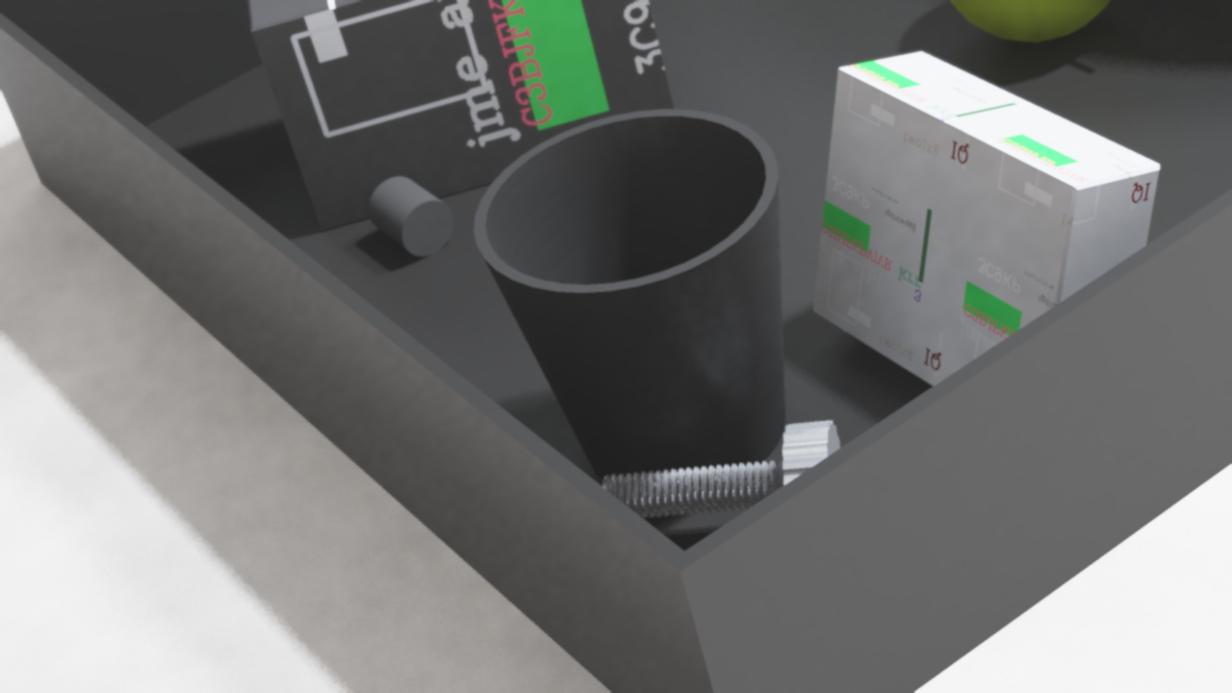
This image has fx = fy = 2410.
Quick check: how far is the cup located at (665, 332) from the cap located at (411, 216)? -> approx 6.6 inches
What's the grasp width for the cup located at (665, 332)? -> My estimate is 2.7 inches.
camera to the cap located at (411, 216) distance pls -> Approximately 28.4 inches.
